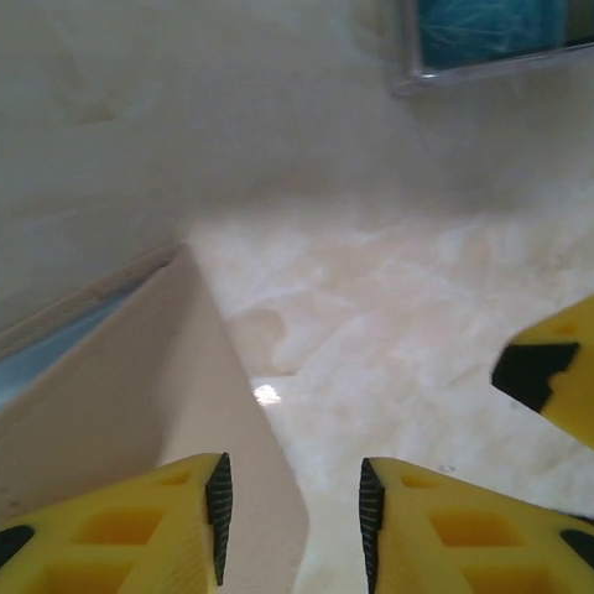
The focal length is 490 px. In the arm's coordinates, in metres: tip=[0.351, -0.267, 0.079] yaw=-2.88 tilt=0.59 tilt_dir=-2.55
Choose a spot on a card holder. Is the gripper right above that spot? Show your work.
Card holder: at (120, 383)
Spot straight below the gripper: (212, 396)
Gap right in the image: about -0.026 m
Gap up in the image: about 0.016 m
Image right, in the arm's axes = (cos(yaw), sin(yaw)) = (cos(-2.88), sin(-2.88)) = (-0.966, -0.259)
Image up, in the arm's axes = (-sin(yaw), cos(yaw)) = (0.259, -0.966)
Move = gap right * image right + gap up * image up = -0.026 * (-0.966, -0.259) + 0.016 * (0.259, -0.966) = (0.029, -0.009) m
New position = tip + move = (0.351, -0.267) + (0.029, -0.009) = (0.380, -0.276) m
Distance to move = sqrt(0.029^2 + (-0.009)^2) = 0.030 m
Lined up (within 0.02 m)? 0.030 >= 0.02, so no
